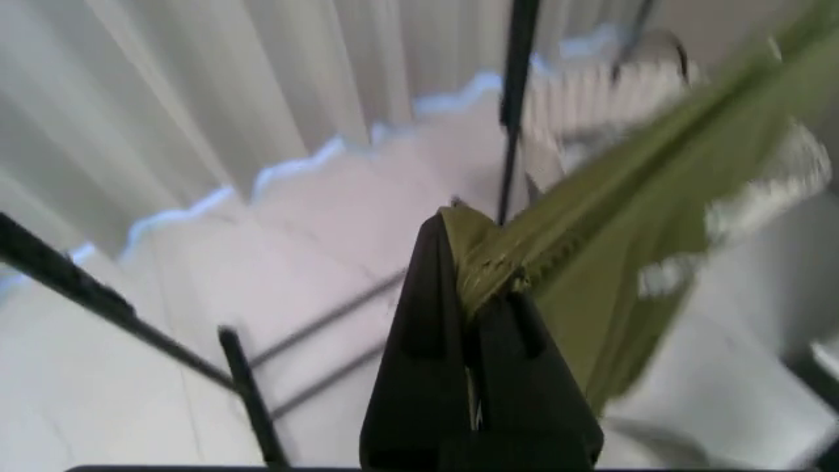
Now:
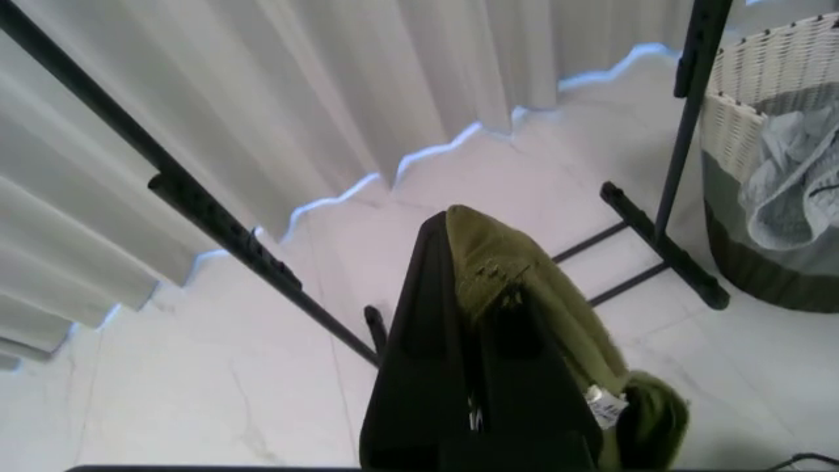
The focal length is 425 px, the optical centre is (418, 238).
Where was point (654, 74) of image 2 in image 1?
[494, 103]
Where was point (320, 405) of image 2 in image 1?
[166, 442]
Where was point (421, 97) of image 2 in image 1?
[278, 111]
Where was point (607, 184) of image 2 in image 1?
[455, 197]
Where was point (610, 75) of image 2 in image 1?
[459, 101]
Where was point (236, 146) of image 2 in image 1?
[55, 153]
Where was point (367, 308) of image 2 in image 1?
[221, 330]
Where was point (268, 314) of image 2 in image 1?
[100, 345]
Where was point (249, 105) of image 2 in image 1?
[72, 107]
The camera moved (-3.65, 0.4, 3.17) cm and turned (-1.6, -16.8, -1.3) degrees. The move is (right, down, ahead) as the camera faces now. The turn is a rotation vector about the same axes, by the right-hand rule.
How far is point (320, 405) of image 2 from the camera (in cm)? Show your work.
In image 1: (166, 442)
Lens distortion: small
Corrected for the turn = (166, 442) rotated by (1.6, 16.8, 1.3) degrees = (311, 402)
Shift in x = 311 − 320 = -9 px, too small to triangulate
Estimated depth ≈ 105.2 cm
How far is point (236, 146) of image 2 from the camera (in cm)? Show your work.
In image 1: (55, 153)
Lens distortion: too large to triangulate
Estimated depth ≈ 120.6 cm
